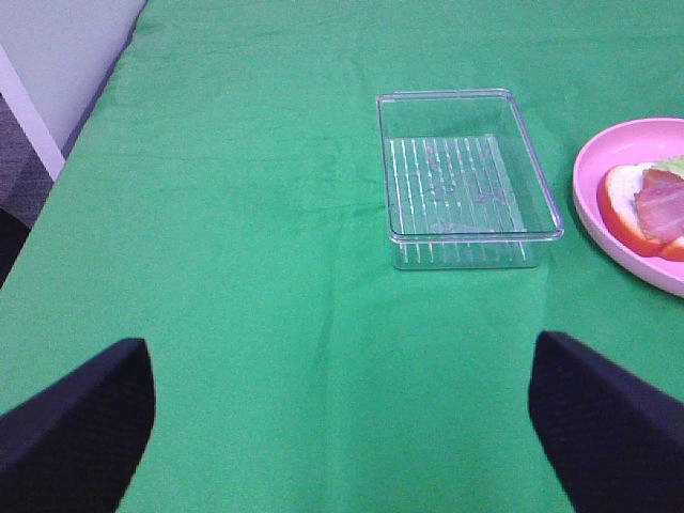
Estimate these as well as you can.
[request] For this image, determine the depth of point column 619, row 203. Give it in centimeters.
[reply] 45.6
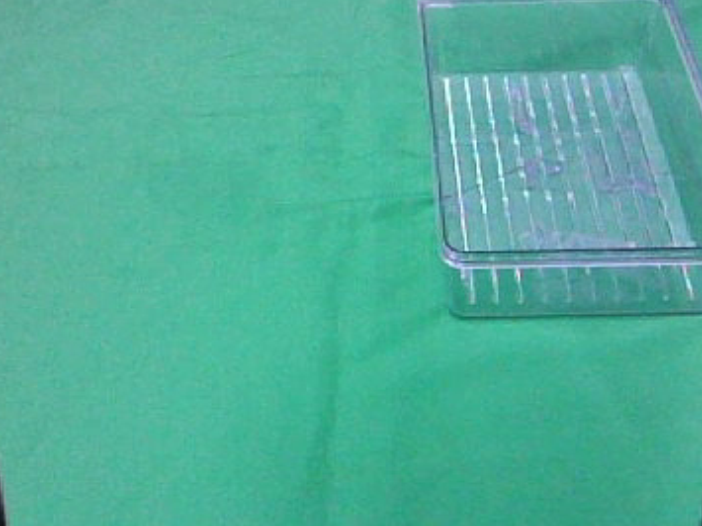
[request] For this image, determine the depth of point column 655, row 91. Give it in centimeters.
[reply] 52.1
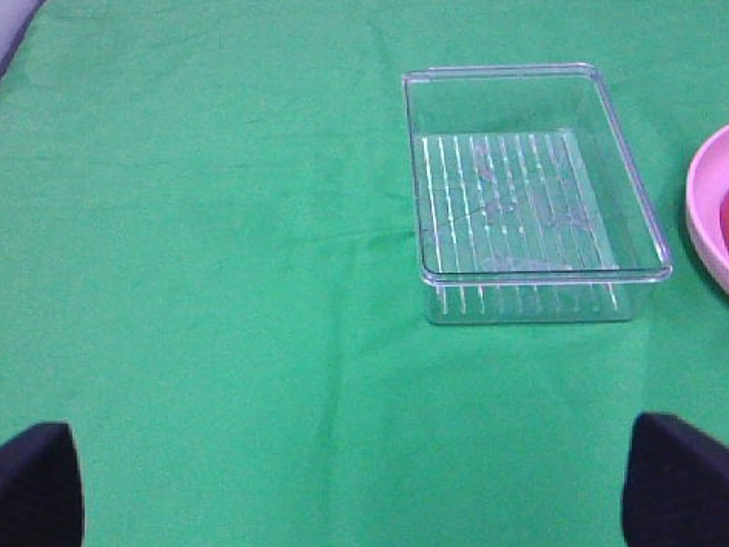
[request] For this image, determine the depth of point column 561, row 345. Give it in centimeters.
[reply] 43.3
